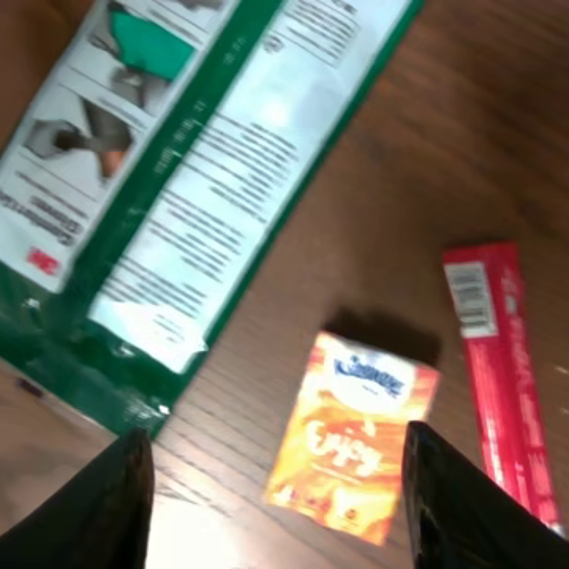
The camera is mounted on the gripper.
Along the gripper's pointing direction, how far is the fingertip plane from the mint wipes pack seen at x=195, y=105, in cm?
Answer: 18.0 cm.
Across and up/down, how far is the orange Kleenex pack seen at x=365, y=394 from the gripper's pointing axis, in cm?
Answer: Shift 4.0 cm right and 5.9 cm down.
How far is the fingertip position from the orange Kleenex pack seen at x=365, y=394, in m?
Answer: Distance is 0.125 m.
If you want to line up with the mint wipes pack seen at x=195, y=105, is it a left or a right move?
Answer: The answer is left.
